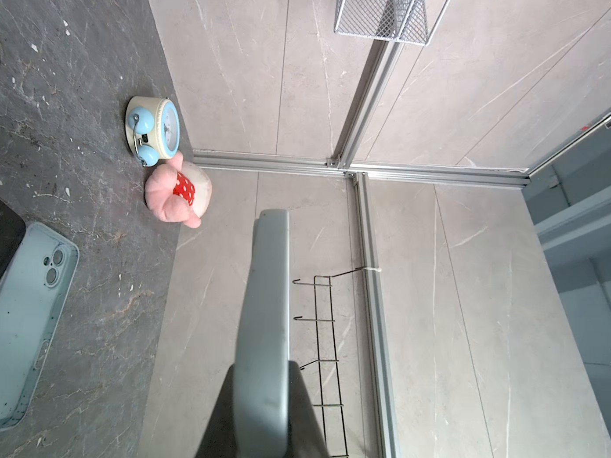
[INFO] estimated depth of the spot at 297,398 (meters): 0.077
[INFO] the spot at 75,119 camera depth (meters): 0.273
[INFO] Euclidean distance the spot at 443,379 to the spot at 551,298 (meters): 0.350
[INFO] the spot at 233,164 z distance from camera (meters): 0.809
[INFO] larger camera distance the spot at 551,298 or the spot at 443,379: spot at 551,298
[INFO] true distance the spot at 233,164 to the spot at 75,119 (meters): 0.541
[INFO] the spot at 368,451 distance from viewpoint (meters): 0.622
